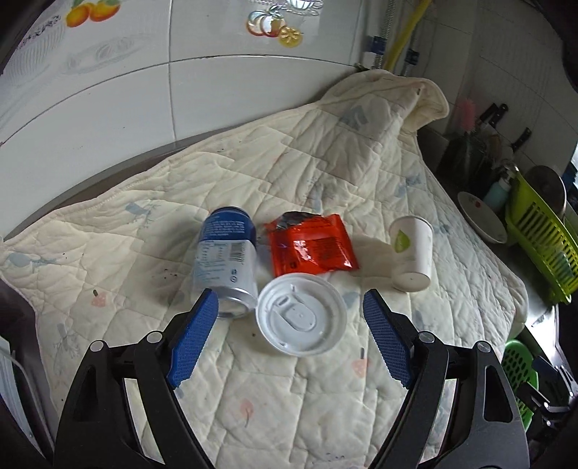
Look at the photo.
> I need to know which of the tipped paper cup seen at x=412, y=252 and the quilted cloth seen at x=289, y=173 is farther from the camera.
quilted cloth
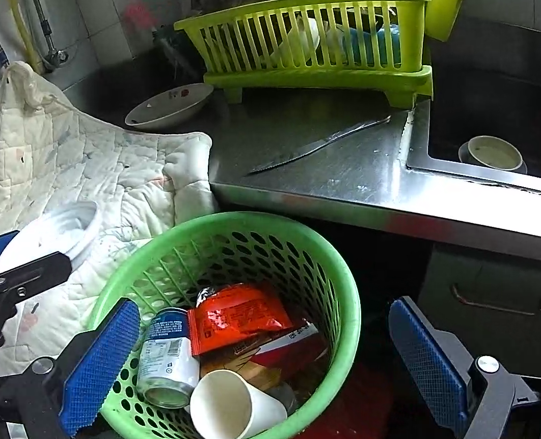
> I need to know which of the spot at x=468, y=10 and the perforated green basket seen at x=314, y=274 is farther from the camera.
spot at x=468, y=10
